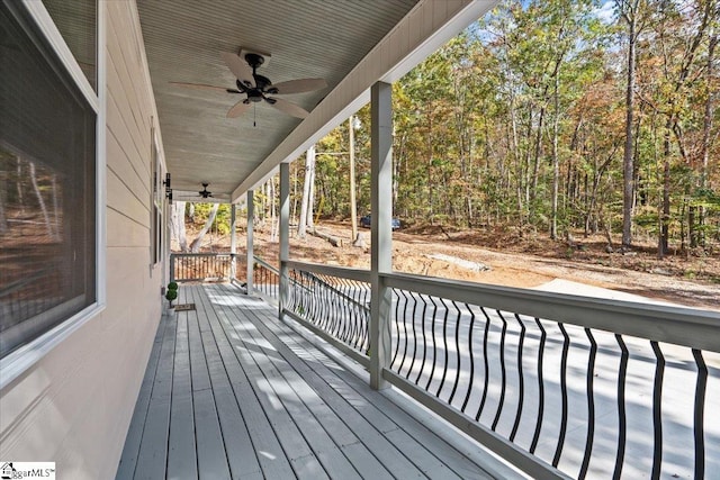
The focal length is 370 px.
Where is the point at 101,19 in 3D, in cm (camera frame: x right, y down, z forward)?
(-97, -83, 137)

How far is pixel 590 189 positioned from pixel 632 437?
14327 millimetres

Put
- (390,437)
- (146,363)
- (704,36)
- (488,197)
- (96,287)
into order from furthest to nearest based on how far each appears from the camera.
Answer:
1. (488,197)
2. (704,36)
3. (146,363)
4. (390,437)
5. (96,287)

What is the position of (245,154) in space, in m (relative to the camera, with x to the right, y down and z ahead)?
(-1.86, -1.39, 5.95)

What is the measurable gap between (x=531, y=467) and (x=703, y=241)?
1225 cm

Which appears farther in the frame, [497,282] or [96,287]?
[497,282]

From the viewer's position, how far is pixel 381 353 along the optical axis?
2.80 meters

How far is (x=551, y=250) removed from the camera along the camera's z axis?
44.5 feet

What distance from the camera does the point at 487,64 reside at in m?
14.8

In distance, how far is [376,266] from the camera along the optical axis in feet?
9.44

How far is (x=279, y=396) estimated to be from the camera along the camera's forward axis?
2664 mm

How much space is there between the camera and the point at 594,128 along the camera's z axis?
44.1ft

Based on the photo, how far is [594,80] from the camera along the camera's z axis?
1234cm

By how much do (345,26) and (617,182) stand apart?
14498 mm

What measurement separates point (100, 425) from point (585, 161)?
16.3m

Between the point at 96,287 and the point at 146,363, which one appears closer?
the point at 96,287

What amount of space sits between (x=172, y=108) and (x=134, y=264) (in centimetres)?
249

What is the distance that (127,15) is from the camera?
2.01 metres

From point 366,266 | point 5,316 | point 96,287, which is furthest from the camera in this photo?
point 366,266

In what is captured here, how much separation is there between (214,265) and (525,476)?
1316cm

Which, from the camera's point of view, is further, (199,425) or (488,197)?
(488,197)

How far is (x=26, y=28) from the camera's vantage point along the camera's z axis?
756 mm

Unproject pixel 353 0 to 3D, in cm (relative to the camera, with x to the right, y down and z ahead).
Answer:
(-4, -145, 221)
